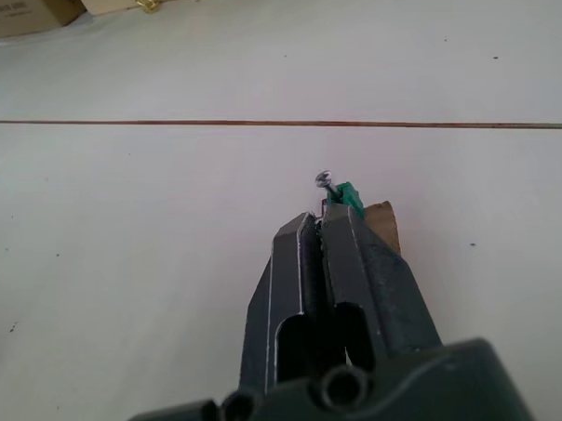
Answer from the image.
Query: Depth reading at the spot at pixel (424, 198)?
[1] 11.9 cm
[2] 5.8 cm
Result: [1] 11.9 cm
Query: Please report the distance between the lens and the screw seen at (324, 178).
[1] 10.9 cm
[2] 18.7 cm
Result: [1] 10.9 cm
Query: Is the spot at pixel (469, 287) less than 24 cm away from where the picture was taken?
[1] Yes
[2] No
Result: [1] Yes
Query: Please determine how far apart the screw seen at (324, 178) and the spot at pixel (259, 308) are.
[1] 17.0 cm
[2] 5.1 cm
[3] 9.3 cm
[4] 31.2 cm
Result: [2] 5.1 cm
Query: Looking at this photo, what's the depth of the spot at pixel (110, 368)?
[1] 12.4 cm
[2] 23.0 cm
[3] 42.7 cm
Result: [1] 12.4 cm
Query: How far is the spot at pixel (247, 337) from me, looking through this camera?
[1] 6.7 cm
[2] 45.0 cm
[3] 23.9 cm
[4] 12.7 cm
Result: [1] 6.7 cm
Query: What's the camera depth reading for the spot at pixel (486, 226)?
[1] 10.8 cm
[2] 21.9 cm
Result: [1] 10.8 cm
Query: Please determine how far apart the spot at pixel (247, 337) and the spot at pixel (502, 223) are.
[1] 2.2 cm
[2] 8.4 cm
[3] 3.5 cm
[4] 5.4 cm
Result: [2] 8.4 cm
